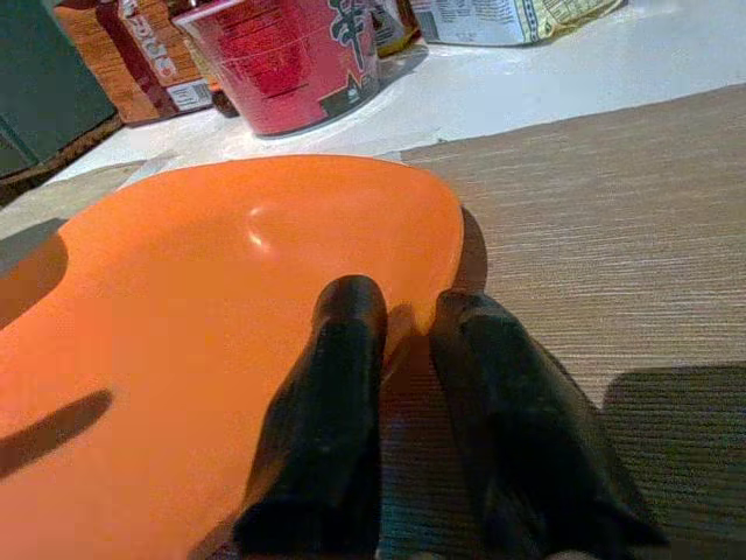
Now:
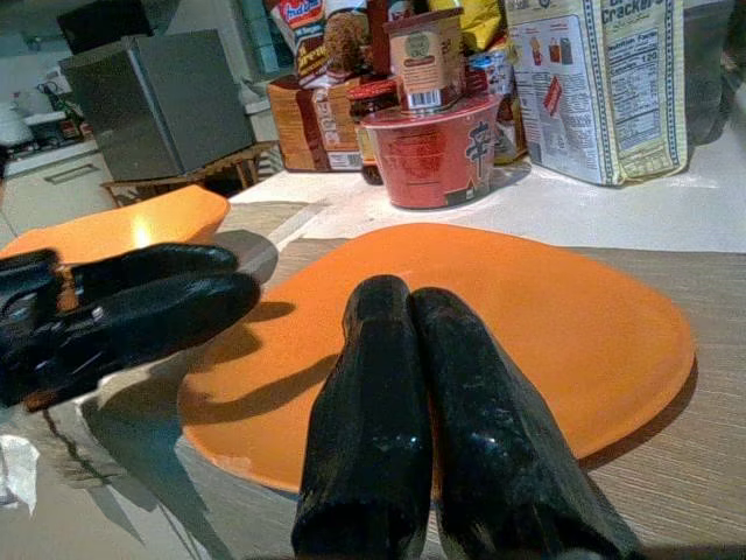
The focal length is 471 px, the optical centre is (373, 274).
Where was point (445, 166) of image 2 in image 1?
[308, 58]
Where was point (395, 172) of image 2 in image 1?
[242, 83]
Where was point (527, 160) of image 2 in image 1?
[421, 42]
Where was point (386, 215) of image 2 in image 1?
[249, 150]
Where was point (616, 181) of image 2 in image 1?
[543, 33]
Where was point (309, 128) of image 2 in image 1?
[131, 60]
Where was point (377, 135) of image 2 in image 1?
[200, 34]
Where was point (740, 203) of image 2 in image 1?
[726, 17]
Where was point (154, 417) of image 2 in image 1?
out of view
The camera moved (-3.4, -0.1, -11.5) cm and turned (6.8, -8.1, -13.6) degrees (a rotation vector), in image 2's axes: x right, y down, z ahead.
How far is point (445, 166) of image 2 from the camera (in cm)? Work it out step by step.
In image 1: (308, 58)
Lens distortion: small
With the camera's turn undone = (308, 58) rotated by (-6.8, 8.1, 13.6) degrees = (419, 121)
Parallax in y = 121 − 166 = -45 px
Pixels from centre = 121 − 274 = -153 px
Depth = (focal length × move down − pixels from centre × move ahead) / parallax = (471 × (-0.1) − (-153) × (-11.5)) / (-45) = (-47.1 − 1759.5) / (-45) = -1806.6 / (-45) = 40.1 cm
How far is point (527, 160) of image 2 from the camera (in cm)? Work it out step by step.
In image 1: (421, 42)
Lens distortion: small
With the camera's turn undone = (421, 42) rotated by (-6.8, 8.1, 13.6) degrees = (532, 126)
Parallax in y = 126 − 160 = -34 px
Pixels from centre = 126 − 274 = -148 px
Depth = (focal length × move down − pixels from centre × move ahead) / parallax = (471 × (-0.1) − (-148) × (-11.5)) / (-34) = (-47.1 − 1702) / (-34) = -1749.1 / (-34) = 51.4 cm
